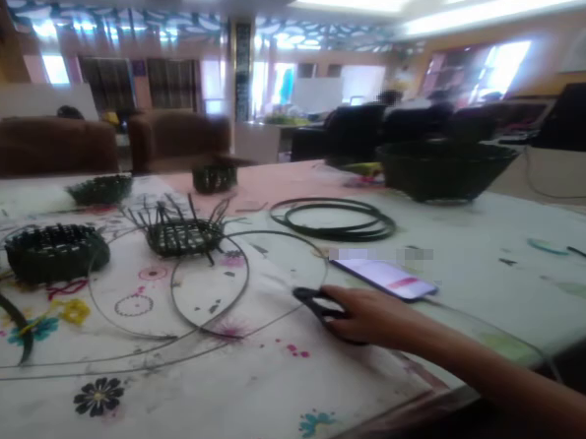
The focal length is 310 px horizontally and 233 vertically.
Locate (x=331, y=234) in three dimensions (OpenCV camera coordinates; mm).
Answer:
(82, 46, 750)

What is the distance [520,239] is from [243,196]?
0.667 m

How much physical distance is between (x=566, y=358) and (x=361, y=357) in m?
0.261

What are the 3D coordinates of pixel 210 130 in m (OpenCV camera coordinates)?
(-0.525, -0.749, 1.924)

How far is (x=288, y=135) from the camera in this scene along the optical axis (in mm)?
3805

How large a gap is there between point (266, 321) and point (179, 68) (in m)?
6.057

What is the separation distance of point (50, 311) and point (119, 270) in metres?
0.146

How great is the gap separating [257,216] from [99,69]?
5.469 metres

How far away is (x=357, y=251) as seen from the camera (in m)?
0.676

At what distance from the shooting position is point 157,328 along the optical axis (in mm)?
380

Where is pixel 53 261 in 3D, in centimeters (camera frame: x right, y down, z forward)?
(-41.0, 9.7, 44.4)

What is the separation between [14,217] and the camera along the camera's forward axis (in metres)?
0.711

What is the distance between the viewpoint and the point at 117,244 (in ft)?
1.898

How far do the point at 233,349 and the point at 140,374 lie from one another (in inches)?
4.55

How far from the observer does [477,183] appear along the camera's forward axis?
99.2 centimetres

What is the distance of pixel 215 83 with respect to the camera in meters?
5.295

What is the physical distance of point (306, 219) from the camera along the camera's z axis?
817mm

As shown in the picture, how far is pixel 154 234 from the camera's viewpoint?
0.612 meters
